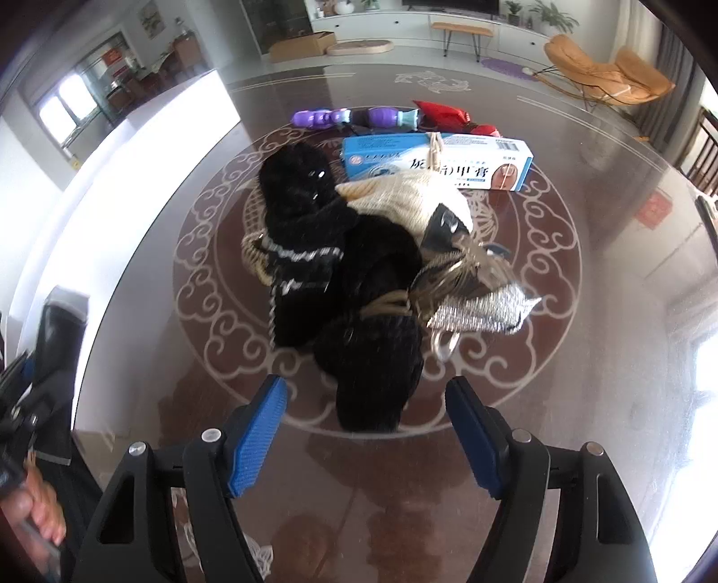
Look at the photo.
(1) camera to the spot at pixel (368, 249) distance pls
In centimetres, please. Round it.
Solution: The spot at pixel (368, 249) sits about 12 cm away.
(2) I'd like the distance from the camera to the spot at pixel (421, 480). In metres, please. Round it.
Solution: Roughly 0.13 m.
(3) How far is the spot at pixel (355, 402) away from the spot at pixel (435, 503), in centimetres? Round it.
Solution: I get 8 cm.
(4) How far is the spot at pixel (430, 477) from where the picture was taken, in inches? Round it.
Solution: 5 in or so.
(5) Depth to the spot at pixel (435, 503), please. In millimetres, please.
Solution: Close to 120 mm.
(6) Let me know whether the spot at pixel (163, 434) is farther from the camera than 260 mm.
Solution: No
